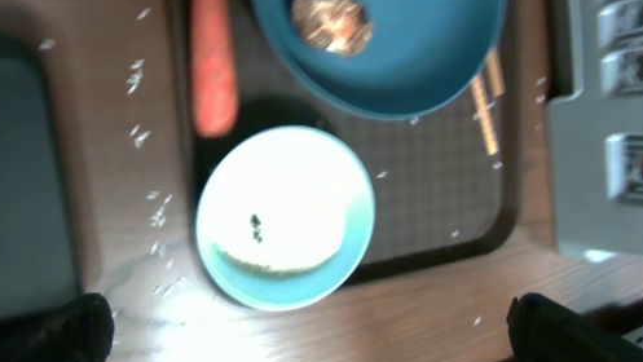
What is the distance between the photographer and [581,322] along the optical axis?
0.078 m

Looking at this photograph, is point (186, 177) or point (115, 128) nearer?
point (115, 128)

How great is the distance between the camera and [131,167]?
27.8 cm

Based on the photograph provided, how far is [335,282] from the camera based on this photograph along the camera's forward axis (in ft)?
0.970

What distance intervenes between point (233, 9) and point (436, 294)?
0.298 metres

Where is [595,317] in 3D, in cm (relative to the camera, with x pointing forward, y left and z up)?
(48.6, -31.3, -15.5)

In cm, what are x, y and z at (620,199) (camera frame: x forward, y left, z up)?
(38.0, -26.8, -1.7)

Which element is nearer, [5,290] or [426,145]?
[5,290]

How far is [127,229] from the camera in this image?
282 millimetres

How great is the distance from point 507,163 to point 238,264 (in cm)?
26.8

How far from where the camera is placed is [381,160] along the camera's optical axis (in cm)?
34.9

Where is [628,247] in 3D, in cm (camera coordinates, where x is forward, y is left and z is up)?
(38.0, -27.4, -5.9)

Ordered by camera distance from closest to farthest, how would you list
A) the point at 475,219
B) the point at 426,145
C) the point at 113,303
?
the point at 113,303
the point at 426,145
the point at 475,219

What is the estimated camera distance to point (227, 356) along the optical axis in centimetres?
32.1

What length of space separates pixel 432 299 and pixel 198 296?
0.210m

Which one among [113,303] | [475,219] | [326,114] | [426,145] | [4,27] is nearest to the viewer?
[4,27]

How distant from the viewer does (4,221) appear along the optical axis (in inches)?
9.90

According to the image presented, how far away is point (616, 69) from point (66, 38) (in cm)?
42.6

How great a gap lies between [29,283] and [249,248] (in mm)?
139

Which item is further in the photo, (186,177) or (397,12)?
(397,12)

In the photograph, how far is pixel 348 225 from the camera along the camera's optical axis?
1.007ft

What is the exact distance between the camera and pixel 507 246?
418mm

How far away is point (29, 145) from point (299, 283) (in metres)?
0.196
